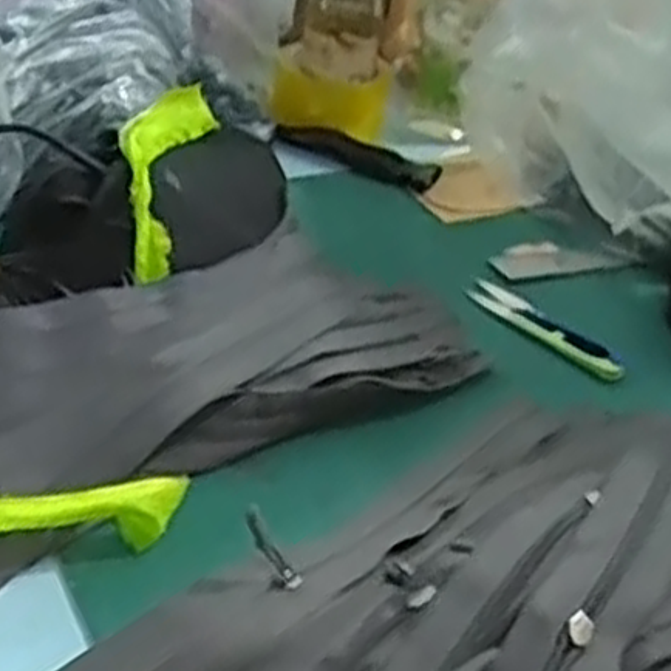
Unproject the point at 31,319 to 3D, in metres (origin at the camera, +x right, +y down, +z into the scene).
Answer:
(-0.152, -0.008, 0.570)

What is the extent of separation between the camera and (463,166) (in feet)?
2.89

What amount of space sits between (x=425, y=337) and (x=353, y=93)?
12.02 inches

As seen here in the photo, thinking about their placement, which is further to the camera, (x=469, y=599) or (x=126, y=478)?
(x=126, y=478)

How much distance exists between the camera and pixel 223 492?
0.57m

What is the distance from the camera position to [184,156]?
2.299ft

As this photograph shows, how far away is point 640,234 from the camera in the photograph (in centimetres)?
82.5

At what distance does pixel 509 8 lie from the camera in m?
0.72

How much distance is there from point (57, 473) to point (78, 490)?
1.3cm

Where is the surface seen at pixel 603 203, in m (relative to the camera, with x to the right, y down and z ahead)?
(0.183, -0.091, 0.794)

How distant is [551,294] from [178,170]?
0.856ft

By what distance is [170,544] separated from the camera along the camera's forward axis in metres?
0.53

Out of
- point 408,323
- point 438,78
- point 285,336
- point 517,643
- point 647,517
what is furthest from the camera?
point 438,78

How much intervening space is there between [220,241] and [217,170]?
0.228ft

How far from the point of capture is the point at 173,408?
1.819ft

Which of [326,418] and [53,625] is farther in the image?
[326,418]

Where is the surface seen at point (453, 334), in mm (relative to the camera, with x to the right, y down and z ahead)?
(71, -1, 699)

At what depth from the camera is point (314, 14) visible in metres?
0.92

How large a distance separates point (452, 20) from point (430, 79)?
0.166ft

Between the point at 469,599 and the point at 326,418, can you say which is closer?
the point at 469,599

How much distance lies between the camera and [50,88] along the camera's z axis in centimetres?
76.6

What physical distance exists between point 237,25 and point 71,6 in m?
0.16

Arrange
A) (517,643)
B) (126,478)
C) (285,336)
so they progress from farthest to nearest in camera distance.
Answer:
1. (285,336)
2. (126,478)
3. (517,643)
